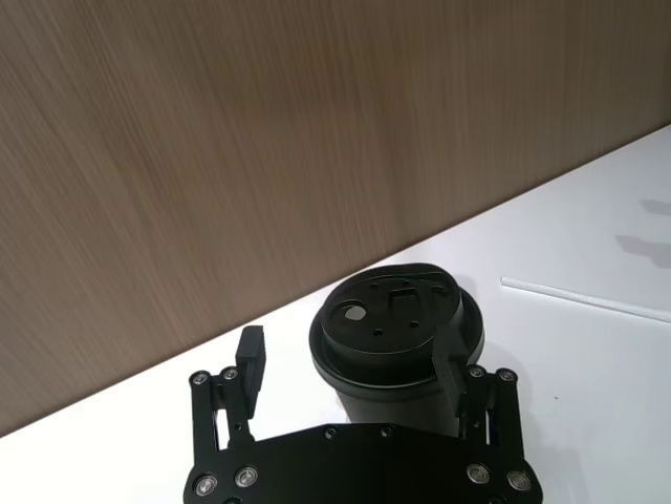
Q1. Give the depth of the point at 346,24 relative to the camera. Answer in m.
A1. about 0.340 meters

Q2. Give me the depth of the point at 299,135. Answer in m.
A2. about 0.359 meters

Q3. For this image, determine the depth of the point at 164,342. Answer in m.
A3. about 0.377 meters

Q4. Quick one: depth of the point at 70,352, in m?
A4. about 0.343 meters

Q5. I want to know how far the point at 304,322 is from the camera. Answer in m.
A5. about 0.389 meters

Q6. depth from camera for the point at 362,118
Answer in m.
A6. about 0.378 meters

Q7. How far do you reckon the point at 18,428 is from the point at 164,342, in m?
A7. about 0.135 meters

